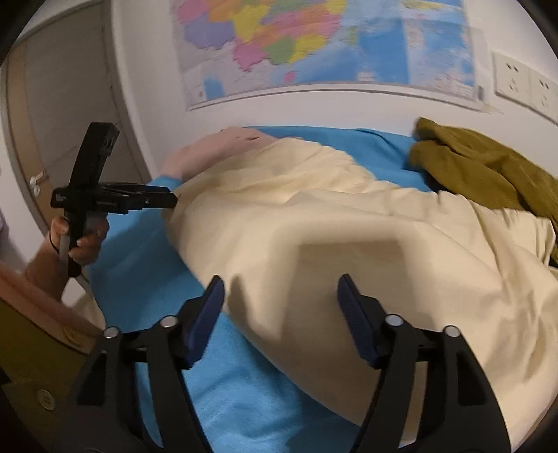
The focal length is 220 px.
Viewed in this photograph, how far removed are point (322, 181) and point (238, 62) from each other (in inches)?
19.45

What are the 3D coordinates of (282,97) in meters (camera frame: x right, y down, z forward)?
(0.003, -0.322, 0.461)

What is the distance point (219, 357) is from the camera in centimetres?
16.2

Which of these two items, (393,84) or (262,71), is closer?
(393,84)

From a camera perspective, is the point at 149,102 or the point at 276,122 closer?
the point at 276,122

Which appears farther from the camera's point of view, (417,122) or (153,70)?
(153,70)

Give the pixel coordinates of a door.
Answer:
[70, 105]

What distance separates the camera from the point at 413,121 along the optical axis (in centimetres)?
29.1

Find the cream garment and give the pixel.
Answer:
(331, 216)

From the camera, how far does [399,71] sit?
257 mm

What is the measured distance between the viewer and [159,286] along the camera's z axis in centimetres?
23.1

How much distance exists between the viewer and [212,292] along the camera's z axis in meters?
0.094

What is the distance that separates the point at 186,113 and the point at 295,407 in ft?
3.101

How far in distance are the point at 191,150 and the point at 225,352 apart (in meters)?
0.452

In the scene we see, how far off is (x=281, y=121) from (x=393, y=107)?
0.948ft

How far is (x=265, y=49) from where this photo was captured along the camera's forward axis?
0.399 meters

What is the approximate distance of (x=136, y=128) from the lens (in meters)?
1.039

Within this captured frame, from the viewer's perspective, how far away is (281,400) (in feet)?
0.411

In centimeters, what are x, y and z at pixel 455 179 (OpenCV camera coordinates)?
(23.9, -6.5, 21.8)
